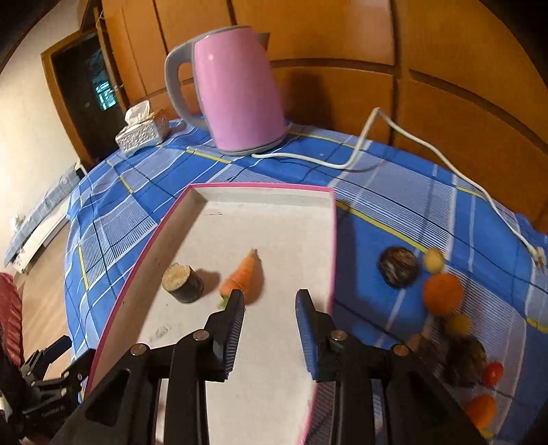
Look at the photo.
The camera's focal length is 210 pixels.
nearer item, the dark round fruit near 399,266 vs point 131,85 = dark round fruit near 399,266
nearer item, the small carrot near 241,274 vs the pink-rimmed white tray near 260,205 = small carrot
nearer item, point 222,229 vs point 365,283 = point 365,283
